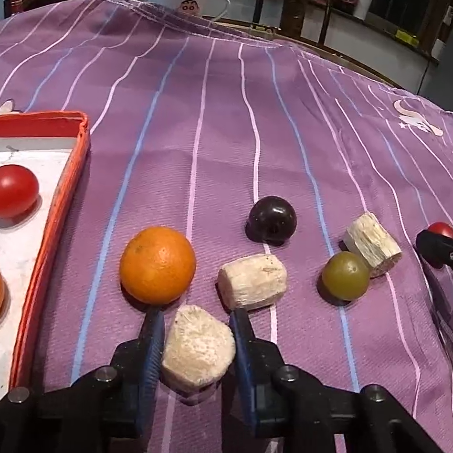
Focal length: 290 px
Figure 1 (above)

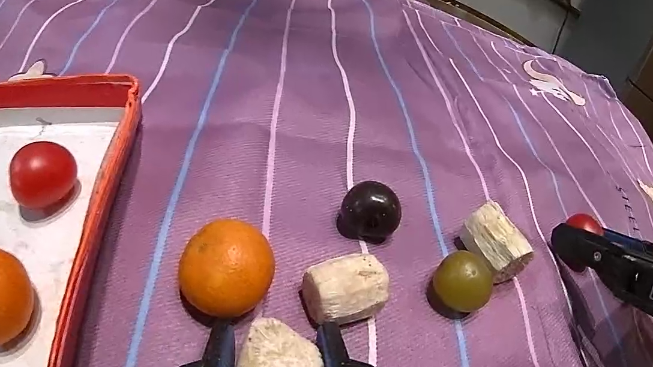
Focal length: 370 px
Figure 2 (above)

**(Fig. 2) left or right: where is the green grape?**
right

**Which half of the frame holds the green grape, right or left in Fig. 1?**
right

